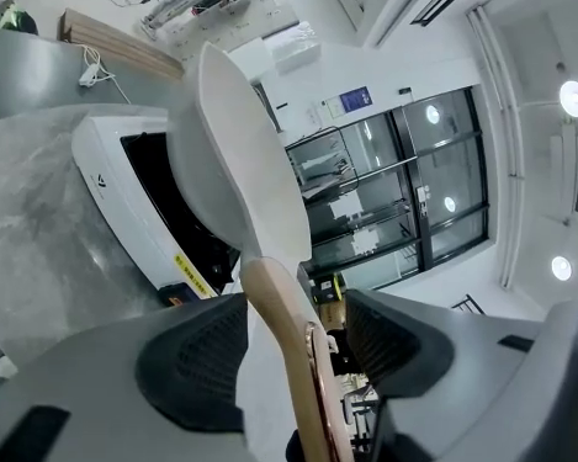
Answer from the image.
[request] I need to know if the spot at <431, 212> is closer than 5 meters to the camera. Return a boolean.
[reply] true
[request] I wonder if the spot at <322, 90> is further away from the camera than the spot at <216, 287>. Return a boolean.
[reply] true
[request] From this vantage point, how far off is the spot at <316, 142>? Answer in meters.
[reply] Looking through the camera, the spot at <316, 142> is about 2.44 meters away.
[request] How far away from the viewer does the spot at <450, 276> sit? Answer in meters.
[reply] The z-distance from the camera to the spot at <450, 276> is 3.04 meters.
[request] how far apart the spot at <216, 287> and the spot at <431, 212>
Answer in meters.
[reply] Going straight from the spot at <216, 287> to the spot at <431, 212> covers 3.75 meters.
[request] what depth is the spot at <408, 123> at
Answer in meters.
[reply] The photo places the spot at <408, 123> at a depth of 2.24 meters.
